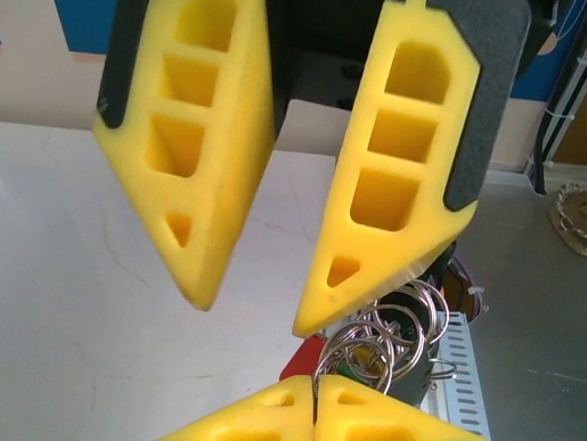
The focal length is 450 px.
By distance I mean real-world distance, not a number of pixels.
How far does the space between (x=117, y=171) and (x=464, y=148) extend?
0.208 feet

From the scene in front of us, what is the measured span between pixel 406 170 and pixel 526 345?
520 millimetres

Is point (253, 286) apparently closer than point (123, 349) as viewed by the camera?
No

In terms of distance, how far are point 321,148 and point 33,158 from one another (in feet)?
1.55

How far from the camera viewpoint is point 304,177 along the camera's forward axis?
72.9cm

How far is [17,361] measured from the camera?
0.47 meters

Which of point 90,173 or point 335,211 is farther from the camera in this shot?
point 90,173

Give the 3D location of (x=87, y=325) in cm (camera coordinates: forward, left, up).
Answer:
(50.7, 23.2, -11.8)

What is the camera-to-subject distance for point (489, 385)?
0.47m

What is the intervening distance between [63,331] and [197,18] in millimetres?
502

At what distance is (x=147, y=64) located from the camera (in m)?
0.08

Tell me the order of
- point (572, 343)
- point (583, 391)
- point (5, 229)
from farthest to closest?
point (5, 229) → point (572, 343) → point (583, 391)

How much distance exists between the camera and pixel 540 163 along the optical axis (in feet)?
2.37

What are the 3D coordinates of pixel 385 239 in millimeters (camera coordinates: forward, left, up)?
(79, -16, -3)

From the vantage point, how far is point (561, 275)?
0.59 m

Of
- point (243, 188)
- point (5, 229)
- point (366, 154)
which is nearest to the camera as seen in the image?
point (366, 154)

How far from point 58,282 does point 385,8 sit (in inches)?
22.47

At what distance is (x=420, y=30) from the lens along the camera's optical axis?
0.08 metres

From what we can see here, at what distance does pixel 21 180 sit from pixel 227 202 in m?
0.72

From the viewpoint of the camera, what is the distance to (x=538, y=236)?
25.46 inches

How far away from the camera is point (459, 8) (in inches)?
3.12

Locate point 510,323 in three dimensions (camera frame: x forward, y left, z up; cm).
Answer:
(53.1, -26.4, -12.5)

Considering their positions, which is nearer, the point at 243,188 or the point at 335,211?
the point at 335,211
